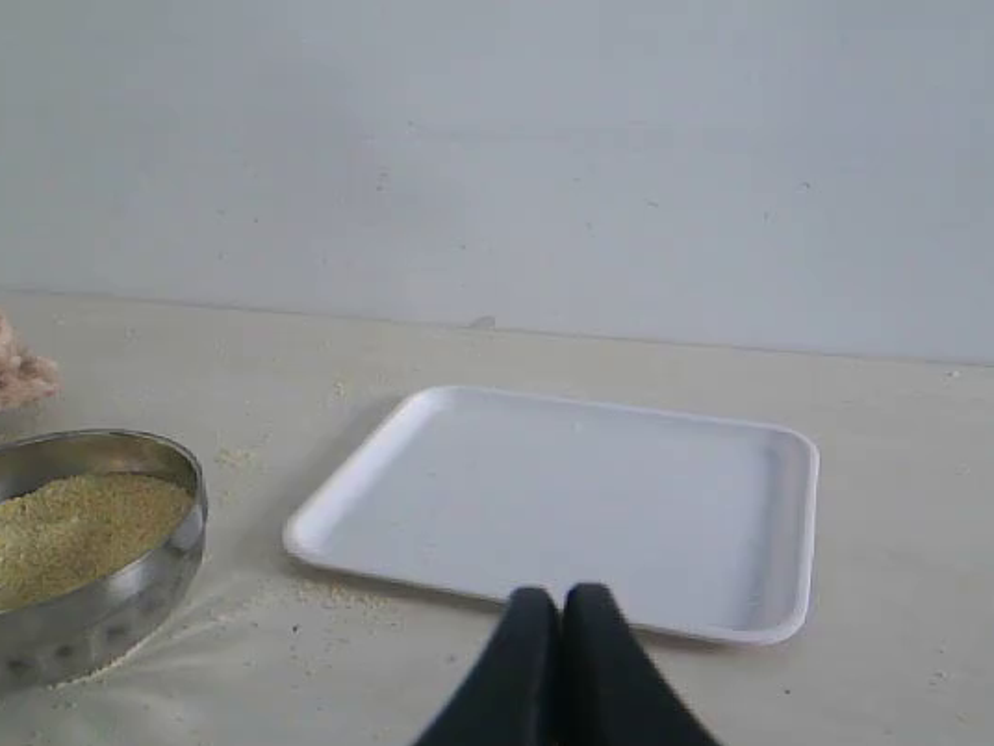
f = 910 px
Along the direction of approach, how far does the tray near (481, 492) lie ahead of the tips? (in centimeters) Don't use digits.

thirty-seven centimetres

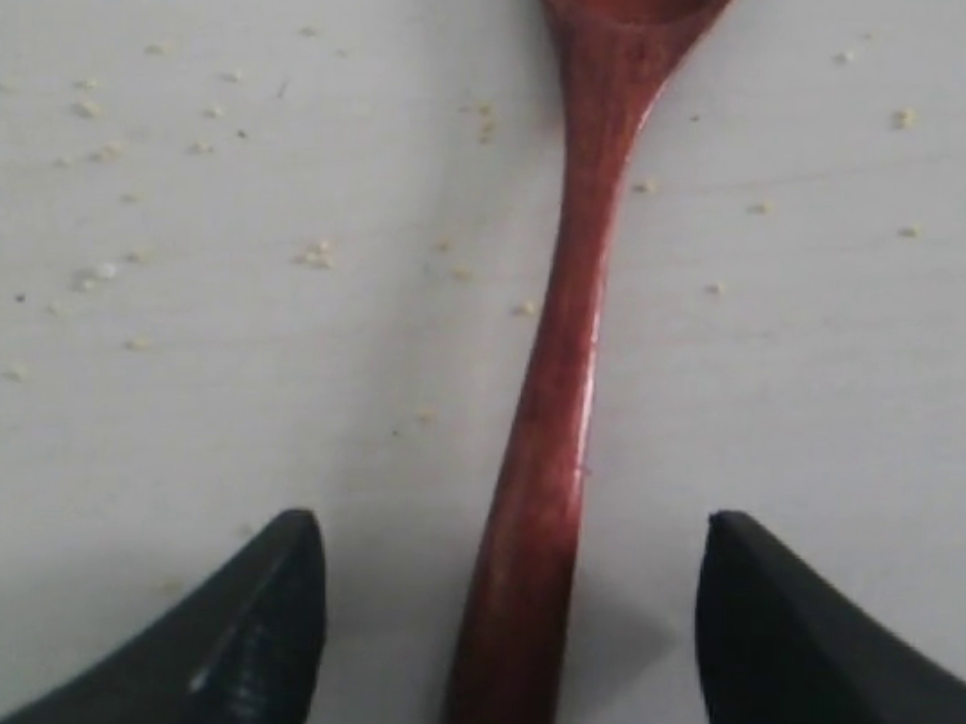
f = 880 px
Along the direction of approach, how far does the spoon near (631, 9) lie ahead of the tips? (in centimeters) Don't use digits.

six centimetres

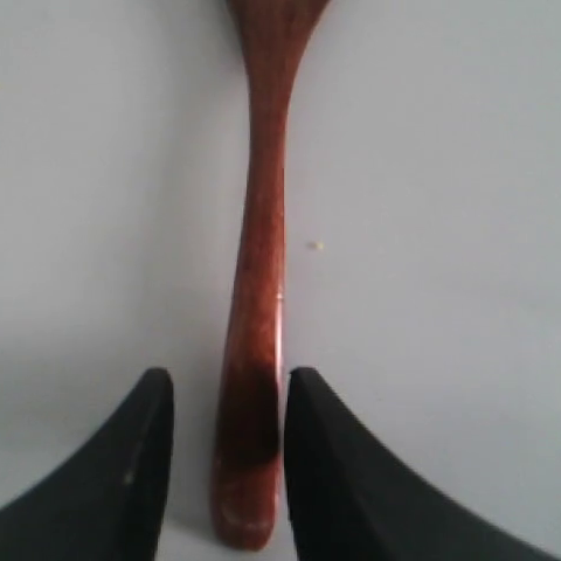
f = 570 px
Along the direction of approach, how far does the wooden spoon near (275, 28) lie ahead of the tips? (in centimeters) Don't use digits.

five centimetres

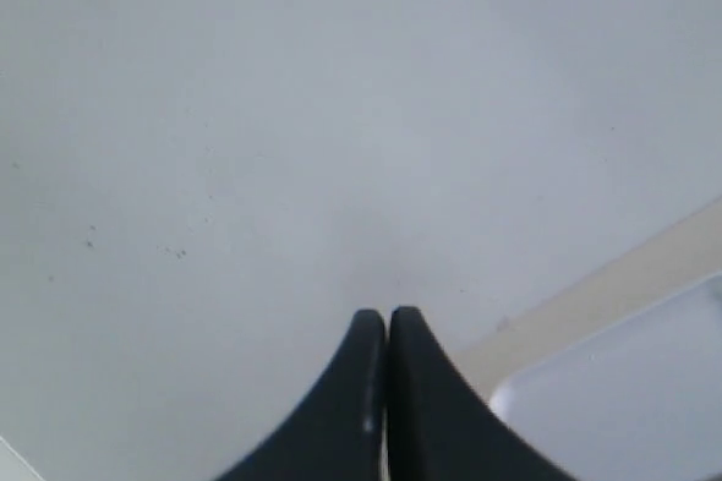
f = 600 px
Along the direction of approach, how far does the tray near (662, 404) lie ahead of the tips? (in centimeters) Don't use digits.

twenty-seven centimetres

